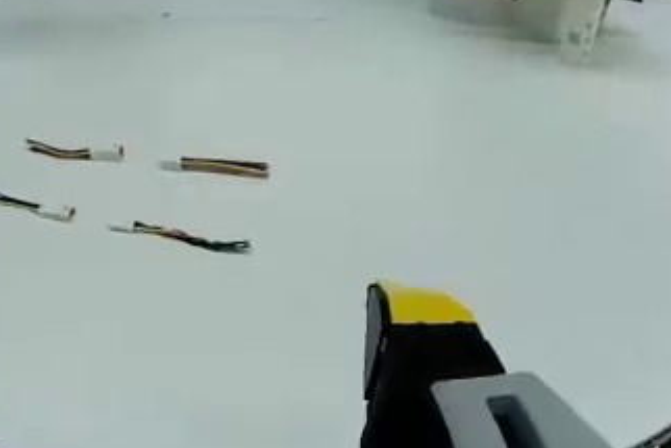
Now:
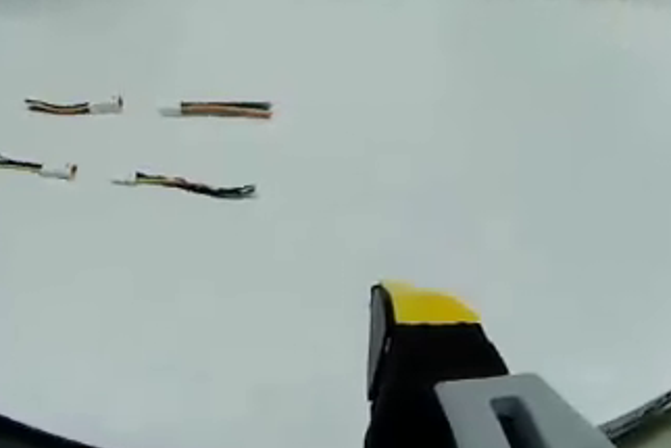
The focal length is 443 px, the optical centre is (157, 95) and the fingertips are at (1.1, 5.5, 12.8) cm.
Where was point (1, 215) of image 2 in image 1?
out of view
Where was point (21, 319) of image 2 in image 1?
[12, 353]
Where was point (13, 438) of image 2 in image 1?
out of view
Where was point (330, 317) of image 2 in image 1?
[319, 368]
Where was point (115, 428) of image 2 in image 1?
out of view
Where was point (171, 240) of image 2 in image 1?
[166, 288]
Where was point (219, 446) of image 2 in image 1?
out of view
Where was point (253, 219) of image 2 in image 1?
[247, 274]
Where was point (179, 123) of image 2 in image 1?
[178, 177]
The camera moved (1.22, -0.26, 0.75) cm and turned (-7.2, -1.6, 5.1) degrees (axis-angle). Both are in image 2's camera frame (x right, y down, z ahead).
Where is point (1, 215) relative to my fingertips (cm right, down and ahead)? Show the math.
In image 1: out of view, so can't triangulate
Estimated depth ≈ 27.8 cm
Right of the camera ≈ -10.6 cm
Down from the camera ≈ 8.1 cm
Offset = (right, down, depth) - fingertips = (-10.6, 8.1, 27.8) - (1.1, 5.5, 12.8) = (-11.7, 2.6, 15.0) cm
Is that point where the fingertips would close? no
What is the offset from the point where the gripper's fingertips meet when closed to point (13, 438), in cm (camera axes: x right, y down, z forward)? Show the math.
In image 1: out of view, so can't triangulate
Estimated depth ≈ 15.4 cm
Right of the camera ≈ -6.8 cm
Down from the camera ≈ 16.2 cm
Offset = (right, down, depth) - fingertips = (-6.8, 16.2, 15.4) - (1.1, 5.5, 12.8) = (-7.9, 10.7, 2.6) cm
Is that point where the fingertips would close? no
